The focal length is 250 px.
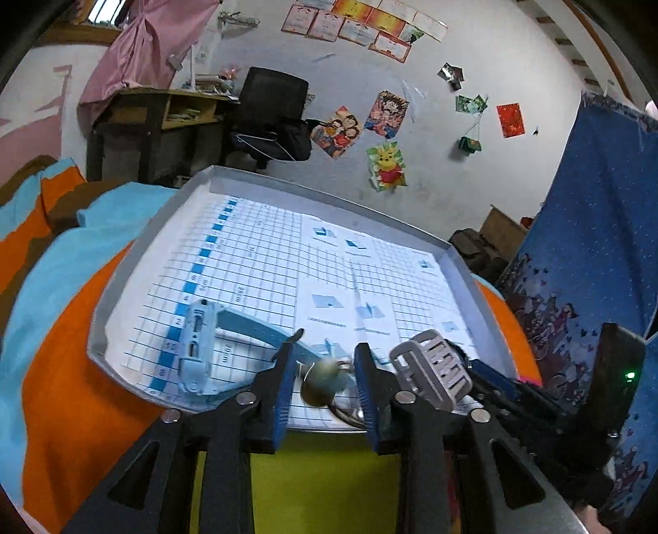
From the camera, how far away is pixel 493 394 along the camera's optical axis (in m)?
0.138

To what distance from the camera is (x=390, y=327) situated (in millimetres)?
218

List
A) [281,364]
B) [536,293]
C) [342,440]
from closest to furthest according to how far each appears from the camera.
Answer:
[281,364] < [342,440] < [536,293]

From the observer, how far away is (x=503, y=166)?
69.29 inches

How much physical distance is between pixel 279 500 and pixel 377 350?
0.136 meters

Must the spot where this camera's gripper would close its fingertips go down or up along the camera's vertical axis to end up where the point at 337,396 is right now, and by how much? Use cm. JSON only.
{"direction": "down", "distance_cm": 2.9}

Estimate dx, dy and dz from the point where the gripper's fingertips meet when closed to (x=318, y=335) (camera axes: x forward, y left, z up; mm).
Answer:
(51, 5, -1)

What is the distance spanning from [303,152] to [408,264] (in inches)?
49.09

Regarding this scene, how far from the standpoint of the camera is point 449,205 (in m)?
2.024

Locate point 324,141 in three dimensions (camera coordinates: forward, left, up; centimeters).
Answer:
(169.4, 0.8, 109.4)

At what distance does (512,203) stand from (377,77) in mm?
1784

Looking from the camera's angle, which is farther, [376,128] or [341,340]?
[376,128]

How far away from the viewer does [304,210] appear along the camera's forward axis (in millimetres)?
292

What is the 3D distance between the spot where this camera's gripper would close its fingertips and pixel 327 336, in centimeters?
5.5

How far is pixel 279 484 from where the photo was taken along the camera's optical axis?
12.4 cm

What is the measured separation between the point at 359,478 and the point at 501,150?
2613 mm

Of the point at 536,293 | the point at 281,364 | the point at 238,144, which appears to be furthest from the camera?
the point at 238,144

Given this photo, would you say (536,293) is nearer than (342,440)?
No

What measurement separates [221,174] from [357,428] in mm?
281

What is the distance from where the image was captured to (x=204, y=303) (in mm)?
129

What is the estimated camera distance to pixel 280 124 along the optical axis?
1.219 meters

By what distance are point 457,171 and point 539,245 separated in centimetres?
131.8

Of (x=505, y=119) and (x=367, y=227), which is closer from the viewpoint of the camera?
(x=367, y=227)

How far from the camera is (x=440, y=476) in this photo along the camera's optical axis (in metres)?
0.042

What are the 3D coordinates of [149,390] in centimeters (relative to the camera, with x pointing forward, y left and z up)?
(11.1, 10.1, -6.0)

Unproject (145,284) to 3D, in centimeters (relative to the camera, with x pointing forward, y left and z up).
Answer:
(14.5, 12.6, 0.1)

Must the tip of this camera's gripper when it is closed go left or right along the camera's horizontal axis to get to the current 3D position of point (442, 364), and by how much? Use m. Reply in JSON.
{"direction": "right", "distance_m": 0.076}
